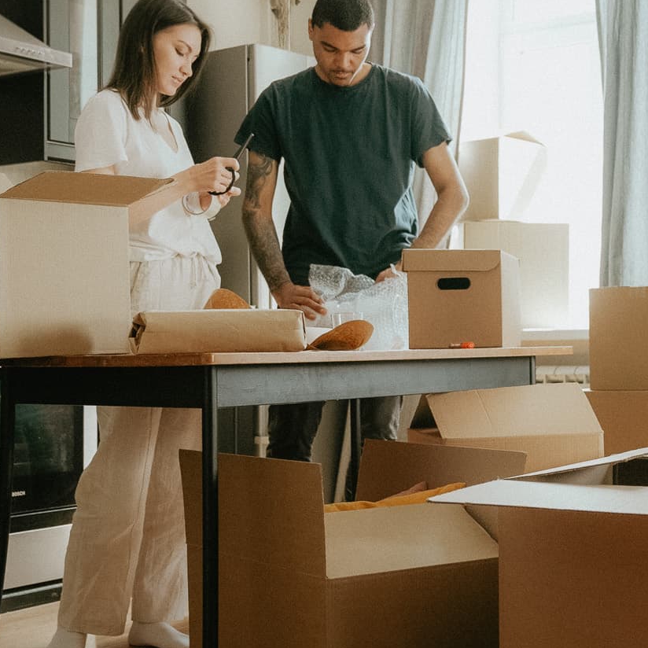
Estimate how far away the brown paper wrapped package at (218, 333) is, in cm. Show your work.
Edge pixels: (131, 332), (303, 329)
Real size ≈ 27.1 cm
Apparent size = √((303 − 131)² + (332 − 329)²) = 172 px
Focal length ≈ 1190 px
Depth = focal length × real size / apparent size = 1190 × 27.1 / 172 = 187.5 cm
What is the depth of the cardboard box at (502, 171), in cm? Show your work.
Edge pixels: (512, 132), (512, 220)
Real size ≈ 28.5 cm
Apparent size = 220 − 132 = 88 px
Depth = focal length × real size / apparent size = 1190 × 28.5 / 88 = 385.4 cm
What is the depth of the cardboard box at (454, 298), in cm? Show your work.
Edge pixels: (408, 298), (518, 298)
Real size ≈ 22.6 cm
Apparent size = 518 − 408 = 110 px
Depth = focal length × real size / apparent size = 1190 × 22.6 / 110 = 244.5 cm
